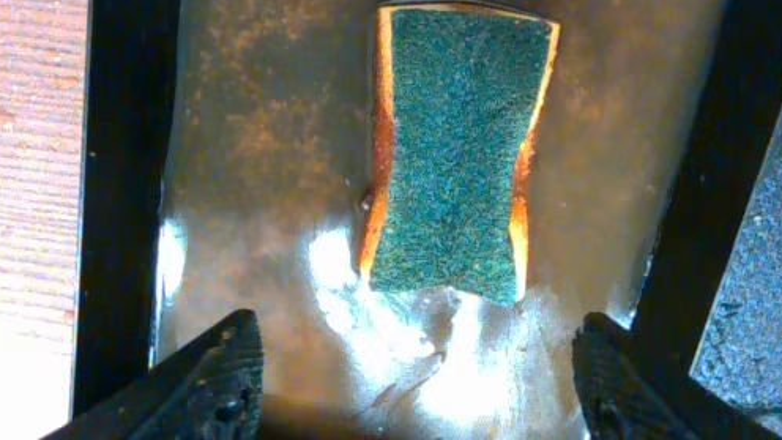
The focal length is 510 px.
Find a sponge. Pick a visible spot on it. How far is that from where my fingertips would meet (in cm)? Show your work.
Where the fingertips would meet: pixel (413, 338), depth ≈ 9.5 cm
Sponge: pixel (465, 52), depth ≈ 14.2 cm
Ahead = object depth − fingertip depth = 14.2 − 9.5 = 4.7 cm
Right of the fingertips ≈ 1.4 cm
Down from the fingertips ≈ -6.3 cm
Distance = √(ahead² + right² + down²) = √(4.7² + 1.4² + (-6.3)²) = 8.0 cm
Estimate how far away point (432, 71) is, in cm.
14.3
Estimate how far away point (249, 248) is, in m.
0.19
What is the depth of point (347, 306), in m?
0.19
